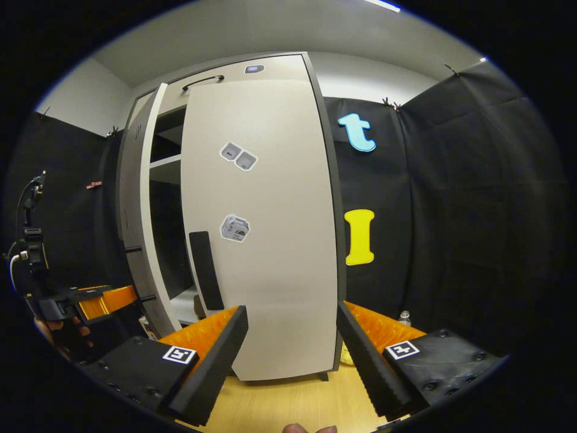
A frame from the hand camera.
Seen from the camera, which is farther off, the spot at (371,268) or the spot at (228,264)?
the spot at (371,268)
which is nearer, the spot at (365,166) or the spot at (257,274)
the spot at (257,274)
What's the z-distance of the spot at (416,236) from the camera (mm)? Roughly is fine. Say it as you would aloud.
nine hundred eighty-five millimetres
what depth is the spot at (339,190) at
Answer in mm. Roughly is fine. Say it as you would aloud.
three hundred thirty-five millimetres
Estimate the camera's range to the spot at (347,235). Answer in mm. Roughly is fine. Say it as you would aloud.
one thousand six millimetres
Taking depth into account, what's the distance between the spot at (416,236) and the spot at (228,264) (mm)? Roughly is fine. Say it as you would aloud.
one thousand one hundred nine millimetres
